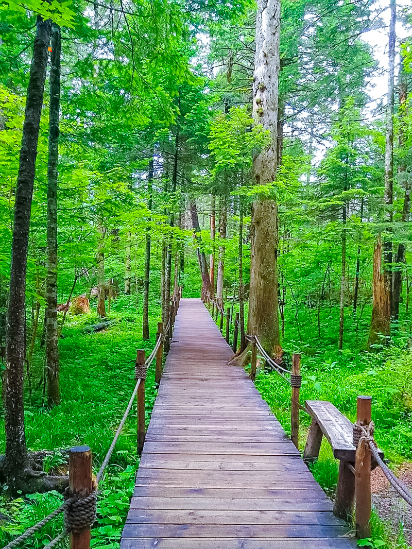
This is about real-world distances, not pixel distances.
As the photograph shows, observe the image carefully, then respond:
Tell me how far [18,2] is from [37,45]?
1682 millimetres

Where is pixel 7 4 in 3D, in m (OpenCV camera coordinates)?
(-2.49, -3.38, 4.64)

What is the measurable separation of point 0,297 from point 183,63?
5.75 meters

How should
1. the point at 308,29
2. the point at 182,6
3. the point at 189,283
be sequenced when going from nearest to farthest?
the point at 182,6 < the point at 308,29 < the point at 189,283

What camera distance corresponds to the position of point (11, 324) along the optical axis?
421 cm

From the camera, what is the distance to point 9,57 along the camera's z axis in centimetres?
600

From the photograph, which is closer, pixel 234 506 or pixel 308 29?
pixel 234 506

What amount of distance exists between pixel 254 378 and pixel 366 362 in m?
4.25

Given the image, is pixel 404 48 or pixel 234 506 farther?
pixel 404 48

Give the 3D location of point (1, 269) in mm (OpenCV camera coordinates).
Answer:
(-3467, -83, 6262)

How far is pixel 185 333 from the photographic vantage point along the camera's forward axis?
46.6 feet

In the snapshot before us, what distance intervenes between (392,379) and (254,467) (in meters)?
5.03

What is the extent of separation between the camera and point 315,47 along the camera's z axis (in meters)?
13.1

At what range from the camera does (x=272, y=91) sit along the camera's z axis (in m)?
8.93

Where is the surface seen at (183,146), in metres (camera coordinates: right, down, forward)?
(-0.83, -4.76, 13.70)

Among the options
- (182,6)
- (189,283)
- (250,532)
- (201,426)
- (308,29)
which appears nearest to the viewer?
(250,532)

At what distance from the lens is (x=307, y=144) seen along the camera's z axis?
2152 cm

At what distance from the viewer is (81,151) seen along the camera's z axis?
9406mm

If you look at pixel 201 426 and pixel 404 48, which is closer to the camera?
pixel 201 426

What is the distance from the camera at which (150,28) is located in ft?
18.7

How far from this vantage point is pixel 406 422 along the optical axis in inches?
250

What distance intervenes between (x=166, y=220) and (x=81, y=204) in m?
3.20

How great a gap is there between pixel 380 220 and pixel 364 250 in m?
4.27
